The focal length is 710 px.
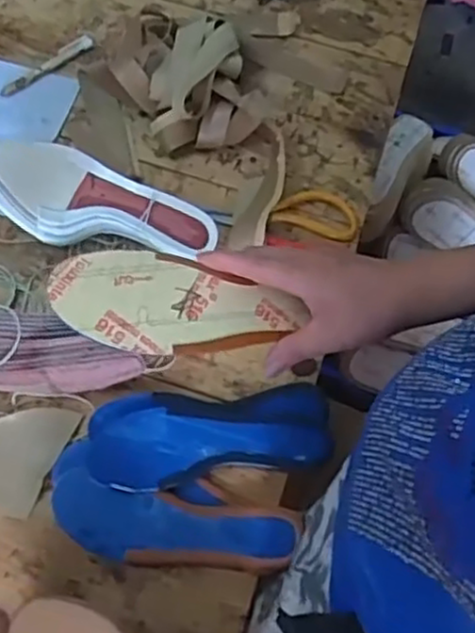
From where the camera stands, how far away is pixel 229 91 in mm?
816

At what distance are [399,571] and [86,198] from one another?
538 millimetres

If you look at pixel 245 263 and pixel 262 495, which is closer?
pixel 245 263

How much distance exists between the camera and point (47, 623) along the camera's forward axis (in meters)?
0.578

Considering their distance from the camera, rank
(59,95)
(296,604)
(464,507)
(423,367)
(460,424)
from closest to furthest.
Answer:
(464,507)
(460,424)
(423,367)
(296,604)
(59,95)

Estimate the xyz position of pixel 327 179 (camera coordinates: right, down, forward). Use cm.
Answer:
(10.9, -16.6, 84.7)

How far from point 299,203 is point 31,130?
0.341 metres

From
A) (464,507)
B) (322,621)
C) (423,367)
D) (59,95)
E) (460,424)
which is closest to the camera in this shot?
(464,507)

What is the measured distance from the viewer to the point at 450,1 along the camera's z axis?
187.7 cm

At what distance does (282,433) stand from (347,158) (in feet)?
1.132

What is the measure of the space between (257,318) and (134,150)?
1.372 ft

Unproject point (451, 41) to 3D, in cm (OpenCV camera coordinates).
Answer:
(57.5, -73.6, 184.2)

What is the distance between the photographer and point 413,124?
1309mm

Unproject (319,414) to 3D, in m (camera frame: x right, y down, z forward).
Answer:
(0.086, 0.101, 0.749)

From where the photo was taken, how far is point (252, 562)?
2.256 feet

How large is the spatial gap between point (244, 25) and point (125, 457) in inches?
22.71

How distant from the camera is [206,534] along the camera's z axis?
2.279 ft

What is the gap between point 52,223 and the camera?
2.384 feet

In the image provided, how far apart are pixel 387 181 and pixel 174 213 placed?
2.089 ft

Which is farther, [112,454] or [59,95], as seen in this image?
[59,95]

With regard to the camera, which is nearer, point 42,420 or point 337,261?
point 337,261

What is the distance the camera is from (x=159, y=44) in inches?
32.99

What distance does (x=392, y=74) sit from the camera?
906 millimetres
